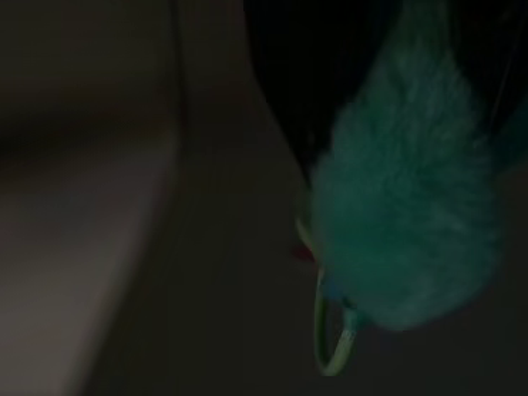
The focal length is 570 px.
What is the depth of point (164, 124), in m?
0.792
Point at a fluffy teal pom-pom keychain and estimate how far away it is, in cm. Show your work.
Pixel: (412, 225)
Edge pixels: (312, 173), (489, 147)
Apparent size = sqrt((489 - 312)^2 + (173 - 147)^2) = 179 px
Physical size: about 2.5 cm
Depth = focal length * physical size / apparent size = 570 * 2.5 / 179 = 8.0 cm
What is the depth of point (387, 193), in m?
0.076
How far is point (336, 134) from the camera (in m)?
0.077
